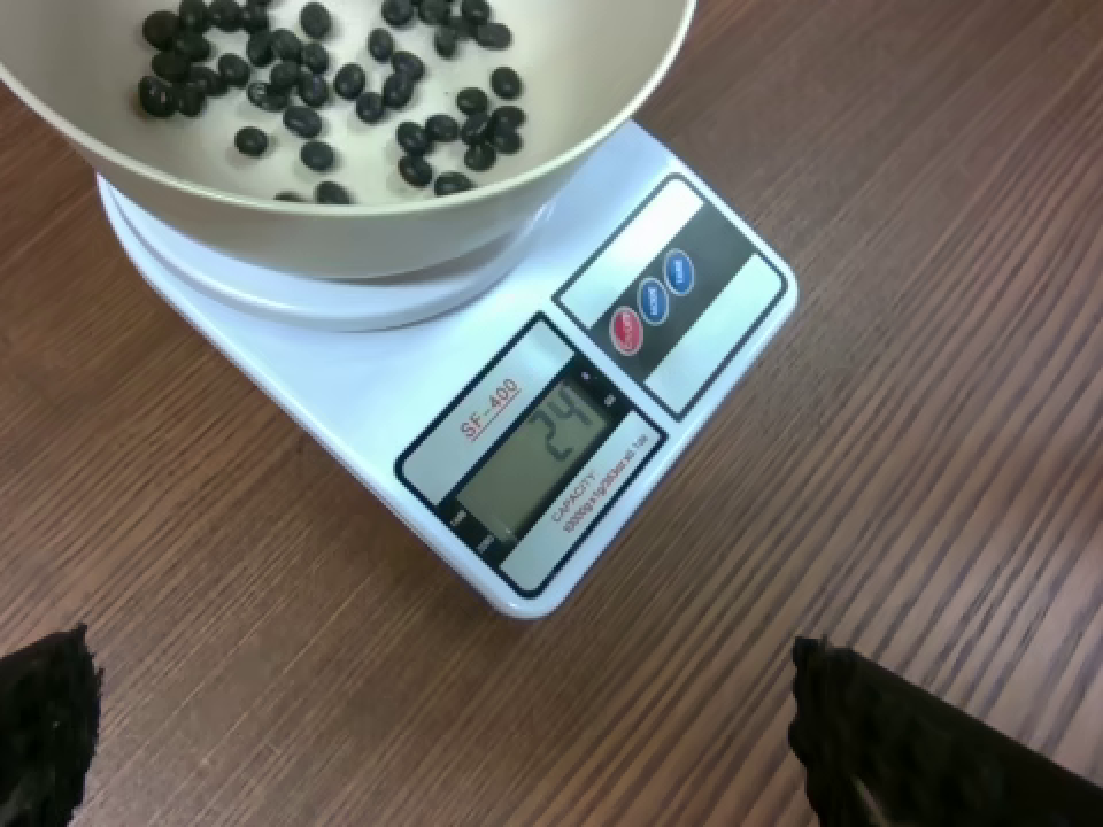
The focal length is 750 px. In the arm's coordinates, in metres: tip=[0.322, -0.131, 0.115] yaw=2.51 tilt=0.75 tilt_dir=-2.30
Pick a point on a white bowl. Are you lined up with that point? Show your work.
White bowl: at (63, 47)
Spot straight below the gripper: (415, 657)
Offset right in the image ≈ -0.094 m
Offset up in the image ≈ 0.146 m
Image right, in the arm's axes = (cos(yaw), sin(yaw)) = (cos(2.51), sin(2.51)) = (-0.807, 0.590)
Image up, in the arm's axes = (-sin(yaw), cos(yaw)) = (-0.590, -0.807)
Move = offset right × image right + offset up × image up = -0.094 × (-0.807, 0.590) + 0.146 × (-0.590, -0.807) = (-0.010, -0.173) m
New position = tip + move = (0.322, -0.131) + (-0.010, -0.173) = (0.312, -0.304) m
Distance to move = √((-0.010)² + (-0.173)²) = 0.173 m
Lined up (within 0.02 m)? 0.173 ≥ 0.02, so no
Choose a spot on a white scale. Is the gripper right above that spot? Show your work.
White scale: at (508, 382)
Spot straight below the gripper: (415, 657)
Offset right in the image ≈ 0.025 m
Offset up in the image ≈ 0.079 m
Image right, in the arm's axes = (cos(yaw), sin(yaw)) = (cos(2.51), sin(2.51)) = (-0.807, 0.590)
Image up, in the arm's axes = (-sin(yaw), cos(yaw)) = (-0.590, -0.807)
Move = offset right × image right + offset up × image up = 0.025 × (-0.807, 0.590) + 0.079 × (-0.590, -0.807) = (-0.067, -0.049) m
New position = tip + move = (0.322, -0.131) + (-0.067, -0.049) = (0.255, -0.180) m
Distance to move = √((-0.067)² + (-0.049)²) = 0.083 m
Lined up (within 0.02 m)? 0.083 ≥ 0.02, so no
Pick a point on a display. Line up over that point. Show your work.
Display: at (543, 451)
Spot straight below the gripper: (415, 657)
Offset right in the image ≈ 0.036 m
Offset up in the image ≈ 0.060 m
Image right, in the arm's axes = (cos(yaw), sin(yaw)) = (cos(2.51), sin(2.51)) = (-0.807, 0.590)
Image up, in the arm's axes = (-sin(yaw), cos(yaw)) = (-0.590, -0.807)
Move = offset right × image right + offset up × image up = 0.036 × (-0.807, 0.590) + 0.060 × (-0.590, -0.807) = (-0.064, -0.027) m
New position = tip + move = (0.322, -0.131) + (-0.064, -0.027) = (0.258, -0.158) m
Distance to move = √((-0.064)² + (-0.027)²) = 0.069 m
Lined up before moving (within 0.02 m)? 0.069 ≥ 0.02, so no
